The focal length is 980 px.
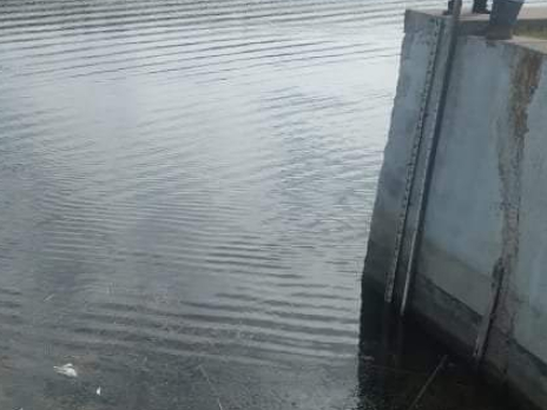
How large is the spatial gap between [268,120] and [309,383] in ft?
42.7

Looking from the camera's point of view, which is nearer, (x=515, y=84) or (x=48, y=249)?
(x=515, y=84)

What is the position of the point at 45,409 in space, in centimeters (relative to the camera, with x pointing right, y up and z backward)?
(-289, -260, -1211)

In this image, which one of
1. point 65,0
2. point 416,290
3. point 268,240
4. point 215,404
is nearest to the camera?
point 215,404

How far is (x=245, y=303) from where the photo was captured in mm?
15438

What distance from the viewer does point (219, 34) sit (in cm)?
3628

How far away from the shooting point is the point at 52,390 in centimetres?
1255

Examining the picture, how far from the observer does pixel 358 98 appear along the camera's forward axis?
2808 centimetres

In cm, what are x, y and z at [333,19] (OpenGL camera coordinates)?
(227, 736, -4092)

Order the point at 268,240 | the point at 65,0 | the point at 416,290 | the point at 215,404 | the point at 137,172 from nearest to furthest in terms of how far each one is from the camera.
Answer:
1. the point at 215,404
2. the point at 416,290
3. the point at 268,240
4. the point at 137,172
5. the point at 65,0

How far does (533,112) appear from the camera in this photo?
40.7ft

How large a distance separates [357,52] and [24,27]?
39.7ft

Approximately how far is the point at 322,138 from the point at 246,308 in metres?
9.55

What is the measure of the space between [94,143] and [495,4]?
39.2 feet

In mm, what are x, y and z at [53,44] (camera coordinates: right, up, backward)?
(-7483, 5499, -33351)

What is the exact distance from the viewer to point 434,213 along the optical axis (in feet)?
47.9

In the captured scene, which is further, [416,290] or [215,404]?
[416,290]

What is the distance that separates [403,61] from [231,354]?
5.01 meters

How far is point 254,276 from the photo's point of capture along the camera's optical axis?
1638cm

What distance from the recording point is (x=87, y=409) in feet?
40.0

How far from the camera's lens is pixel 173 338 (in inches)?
557

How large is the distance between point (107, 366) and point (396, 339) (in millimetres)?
4341

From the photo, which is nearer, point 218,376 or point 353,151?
point 218,376
